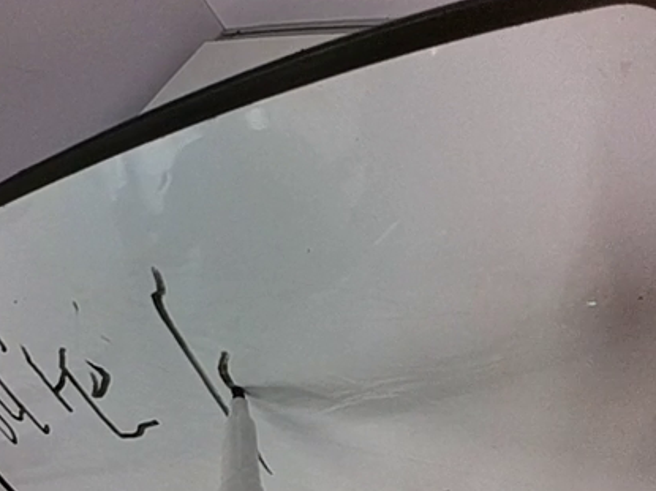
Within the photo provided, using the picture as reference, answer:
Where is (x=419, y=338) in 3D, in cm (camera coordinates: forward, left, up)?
(11.6, -2.0, -2.0)

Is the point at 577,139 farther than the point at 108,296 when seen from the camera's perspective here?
No

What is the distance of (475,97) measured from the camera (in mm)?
86

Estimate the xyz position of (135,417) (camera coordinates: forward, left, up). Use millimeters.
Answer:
(160, 61, -55)

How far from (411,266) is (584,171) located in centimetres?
3.8

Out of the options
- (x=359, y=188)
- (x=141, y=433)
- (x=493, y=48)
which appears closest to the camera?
(x=493, y=48)

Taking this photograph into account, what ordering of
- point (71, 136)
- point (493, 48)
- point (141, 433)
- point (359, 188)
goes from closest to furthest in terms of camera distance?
point (493, 48)
point (359, 188)
point (141, 433)
point (71, 136)

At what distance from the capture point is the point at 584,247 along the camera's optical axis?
0.309 feet

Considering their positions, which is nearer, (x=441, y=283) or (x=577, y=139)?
(x=577, y=139)

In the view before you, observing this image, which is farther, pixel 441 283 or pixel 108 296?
pixel 108 296

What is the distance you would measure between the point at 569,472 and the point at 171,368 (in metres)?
0.11

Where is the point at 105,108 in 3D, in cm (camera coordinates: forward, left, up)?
(61.7, 26.9, 17.4)

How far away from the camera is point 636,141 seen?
8.2 cm

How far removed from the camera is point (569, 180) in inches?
3.50

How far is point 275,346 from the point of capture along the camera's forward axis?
12.7cm

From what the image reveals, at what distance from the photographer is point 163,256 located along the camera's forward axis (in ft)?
0.40

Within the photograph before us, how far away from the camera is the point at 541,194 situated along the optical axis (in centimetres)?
9.2

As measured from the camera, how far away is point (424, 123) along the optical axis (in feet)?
0.30

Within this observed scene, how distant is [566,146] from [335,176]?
42 mm

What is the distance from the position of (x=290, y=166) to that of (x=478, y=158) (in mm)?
35

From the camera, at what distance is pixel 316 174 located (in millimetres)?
101

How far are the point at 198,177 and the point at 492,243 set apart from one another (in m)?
0.06
